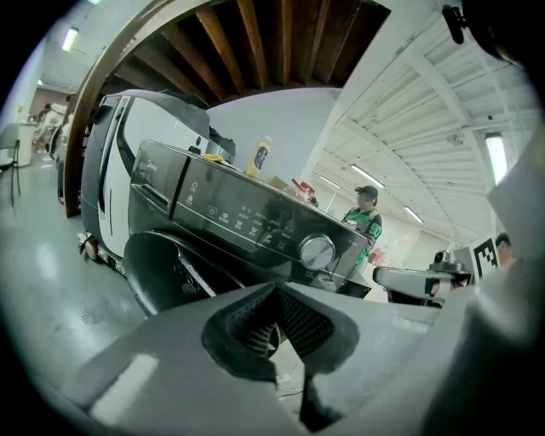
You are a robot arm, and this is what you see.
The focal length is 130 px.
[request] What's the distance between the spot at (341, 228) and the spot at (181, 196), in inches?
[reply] 11.7in
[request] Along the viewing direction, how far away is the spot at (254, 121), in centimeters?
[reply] 128.2cm
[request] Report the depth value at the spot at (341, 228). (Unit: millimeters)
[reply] 213mm
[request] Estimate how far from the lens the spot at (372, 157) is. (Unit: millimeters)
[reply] 2575mm
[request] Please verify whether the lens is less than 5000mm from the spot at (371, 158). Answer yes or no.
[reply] yes
